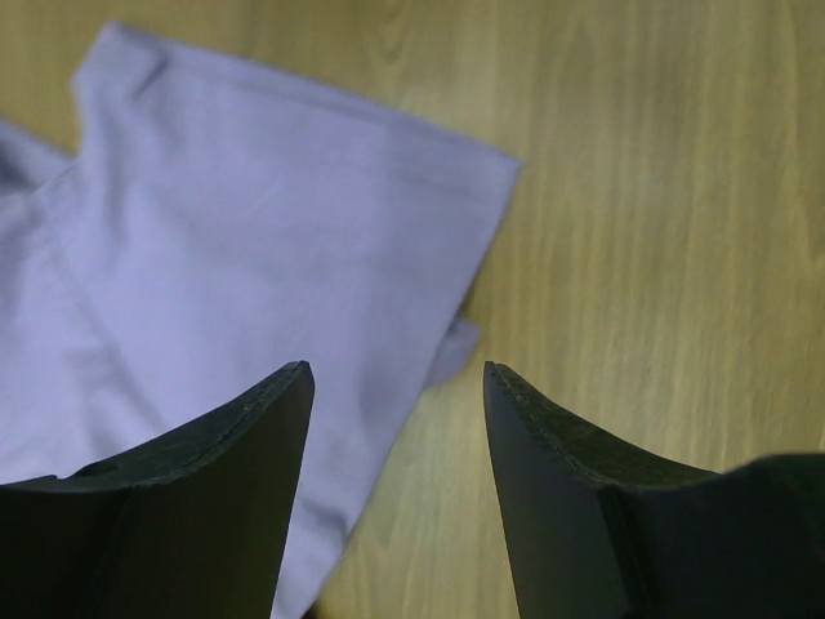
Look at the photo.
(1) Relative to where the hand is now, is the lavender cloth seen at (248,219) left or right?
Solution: Looks like left.
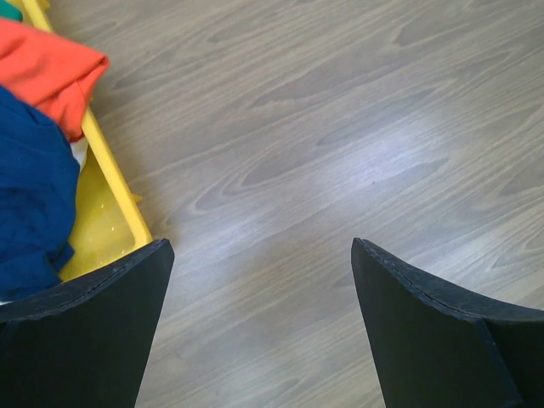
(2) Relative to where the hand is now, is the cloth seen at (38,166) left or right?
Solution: Looks like left.
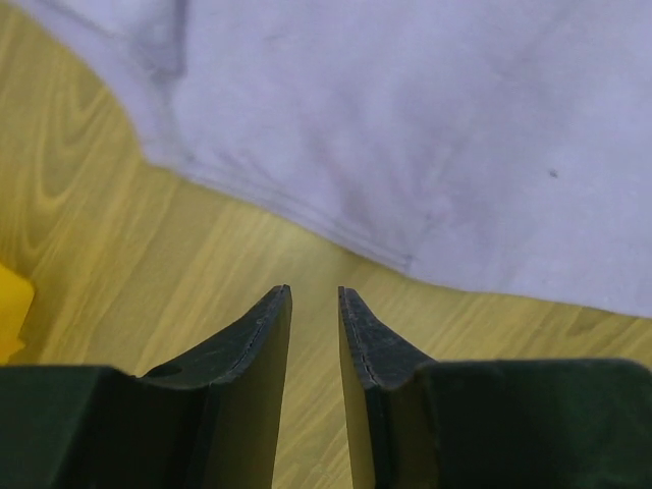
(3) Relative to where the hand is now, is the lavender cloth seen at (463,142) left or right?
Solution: Looks like right.
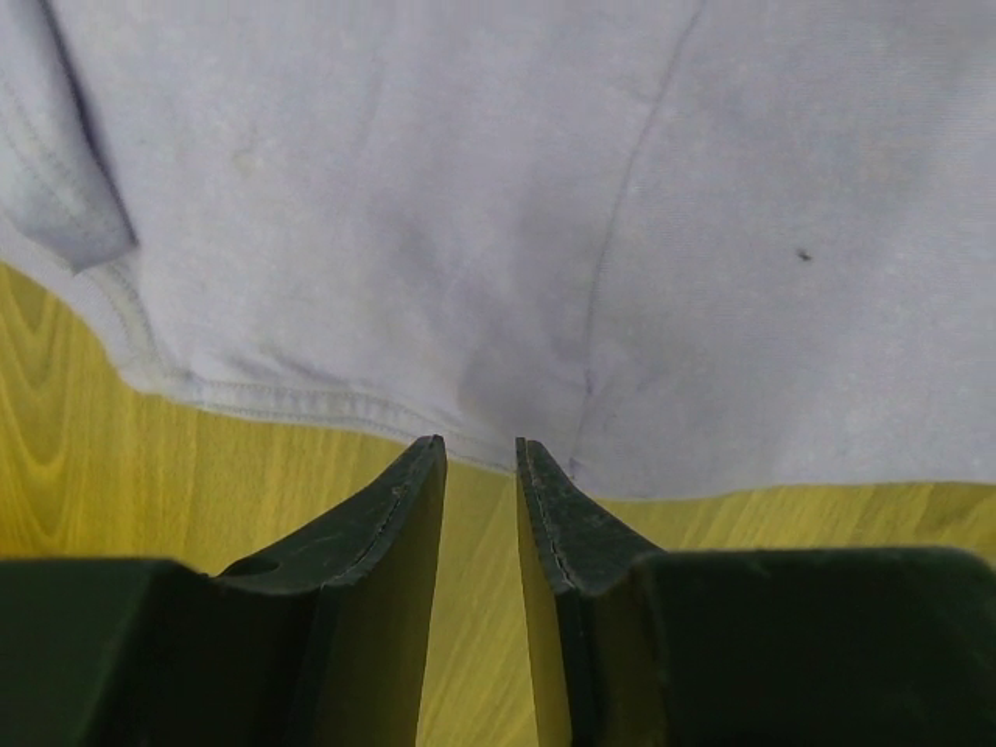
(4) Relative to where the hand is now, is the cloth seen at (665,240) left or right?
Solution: Looks like right.
